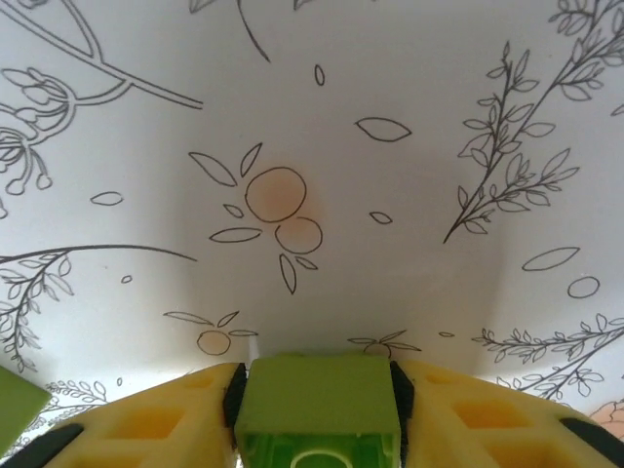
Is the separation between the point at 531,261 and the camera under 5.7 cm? nope
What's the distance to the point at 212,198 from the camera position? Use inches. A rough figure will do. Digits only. 3
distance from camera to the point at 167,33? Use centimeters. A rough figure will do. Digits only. 6
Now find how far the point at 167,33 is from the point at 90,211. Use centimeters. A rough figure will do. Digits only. 4
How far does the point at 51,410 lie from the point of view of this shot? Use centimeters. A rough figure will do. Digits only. 11
